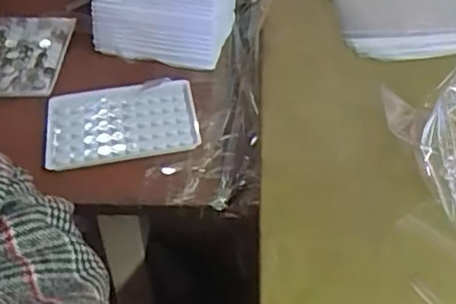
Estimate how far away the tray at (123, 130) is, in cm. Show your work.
Opposite edges: (45, 135), (195, 113)
Actual size ≈ 13.9 cm
Size in pixels = sqrt((195 - 45)^2 + (135 - 113)^2) = 152 px
Focal length ≈ 590 px
Distance from the camera = focal length * actual size / size in pixels = 590 * 13.9 / 152 = 54.0 cm
